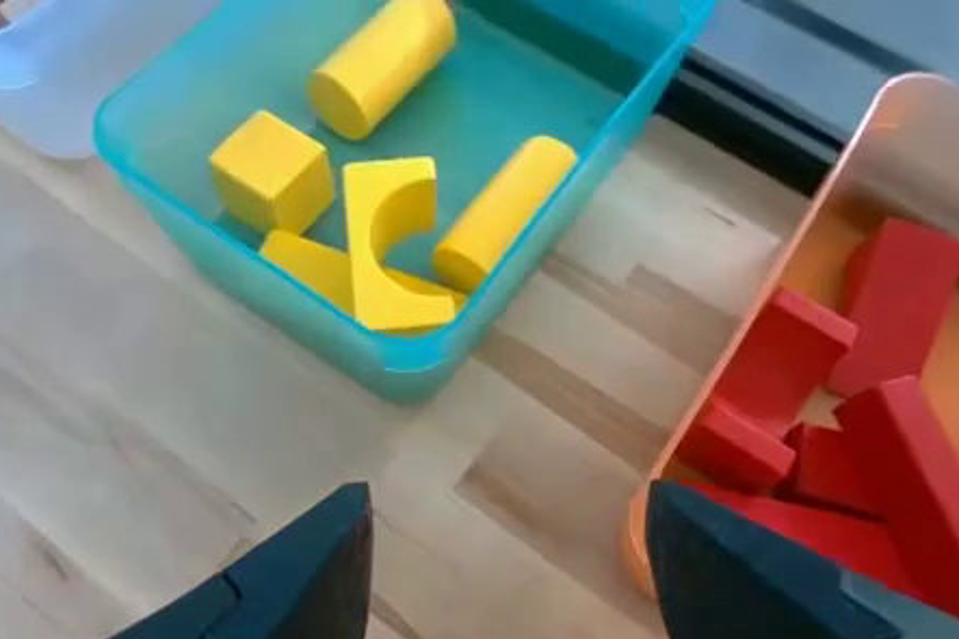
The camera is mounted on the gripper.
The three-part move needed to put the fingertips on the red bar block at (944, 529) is 12.8 centimetres to the right, 4.9 centimetres down and 7.5 centimetres forward.
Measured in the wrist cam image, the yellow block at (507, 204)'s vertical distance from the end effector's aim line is 3.2 centimetres up.
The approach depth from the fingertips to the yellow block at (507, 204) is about 15.1 centimetres.
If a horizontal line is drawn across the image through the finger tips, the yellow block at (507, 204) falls above it.
